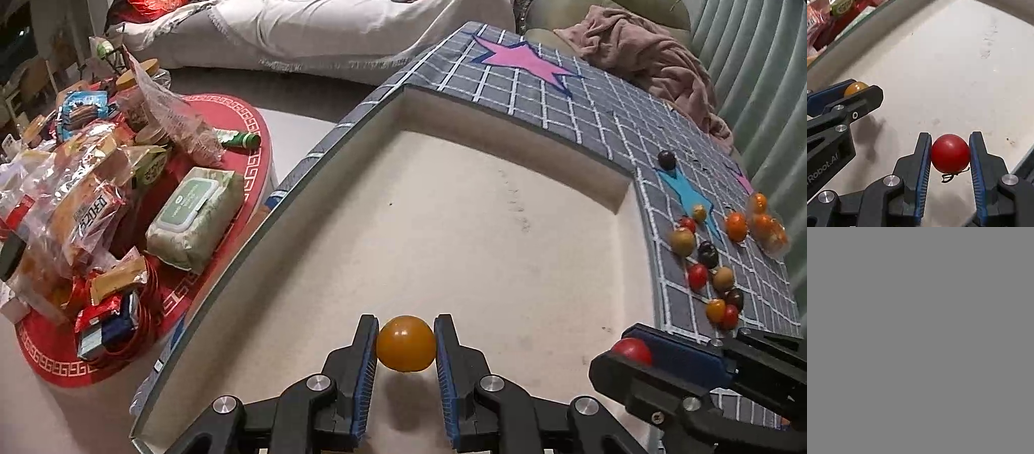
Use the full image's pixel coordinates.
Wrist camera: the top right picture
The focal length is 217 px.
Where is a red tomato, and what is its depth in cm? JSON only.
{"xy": [950, 153], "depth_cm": 10.5}
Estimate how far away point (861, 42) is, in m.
0.233
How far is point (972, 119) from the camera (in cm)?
17.2
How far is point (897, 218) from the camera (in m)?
0.063
